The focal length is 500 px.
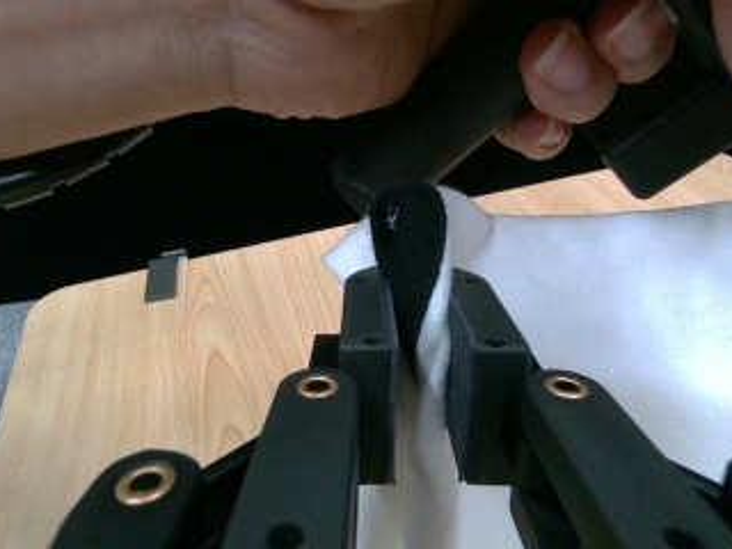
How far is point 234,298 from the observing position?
344mm

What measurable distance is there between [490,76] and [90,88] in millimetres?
67

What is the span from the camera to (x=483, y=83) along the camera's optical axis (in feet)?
0.306

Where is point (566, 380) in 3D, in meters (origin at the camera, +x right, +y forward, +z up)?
(0.035, 0.088, -0.019)

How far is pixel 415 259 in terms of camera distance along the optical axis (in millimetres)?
117

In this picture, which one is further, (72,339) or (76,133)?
(72,339)

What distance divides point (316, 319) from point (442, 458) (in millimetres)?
219

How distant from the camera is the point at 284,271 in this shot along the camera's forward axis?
1.189ft

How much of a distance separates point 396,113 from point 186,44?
0.159 feet

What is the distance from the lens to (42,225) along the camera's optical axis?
3.513 ft

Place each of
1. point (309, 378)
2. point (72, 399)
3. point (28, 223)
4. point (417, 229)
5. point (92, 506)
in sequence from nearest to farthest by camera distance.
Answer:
point (92, 506) < point (309, 378) < point (417, 229) < point (72, 399) < point (28, 223)

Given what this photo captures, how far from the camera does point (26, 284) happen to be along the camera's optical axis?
46.60 inches

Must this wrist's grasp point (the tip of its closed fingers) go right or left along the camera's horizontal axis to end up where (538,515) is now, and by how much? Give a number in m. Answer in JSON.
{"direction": "right", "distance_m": 0.020}

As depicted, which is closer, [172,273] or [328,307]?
[328,307]

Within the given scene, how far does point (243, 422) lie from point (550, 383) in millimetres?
217

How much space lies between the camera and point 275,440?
72 millimetres

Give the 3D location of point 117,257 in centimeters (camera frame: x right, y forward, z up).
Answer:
(-56.6, 112.5, 3.9)

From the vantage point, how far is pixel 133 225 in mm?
1063

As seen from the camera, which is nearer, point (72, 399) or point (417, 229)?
point (417, 229)

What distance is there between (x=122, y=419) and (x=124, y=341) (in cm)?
6.0

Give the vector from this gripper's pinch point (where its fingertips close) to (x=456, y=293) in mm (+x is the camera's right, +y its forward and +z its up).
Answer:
(12, 1, 4)

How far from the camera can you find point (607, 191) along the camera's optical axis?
422 mm

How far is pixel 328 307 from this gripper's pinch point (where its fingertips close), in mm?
223

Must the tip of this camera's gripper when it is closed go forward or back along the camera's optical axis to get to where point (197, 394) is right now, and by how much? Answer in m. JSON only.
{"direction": "forward", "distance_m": 0.172}

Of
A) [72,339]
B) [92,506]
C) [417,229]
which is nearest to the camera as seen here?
[92,506]

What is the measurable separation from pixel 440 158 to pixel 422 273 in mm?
26

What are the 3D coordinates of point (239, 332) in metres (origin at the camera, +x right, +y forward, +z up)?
(-0.082, 0.319, -0.038)
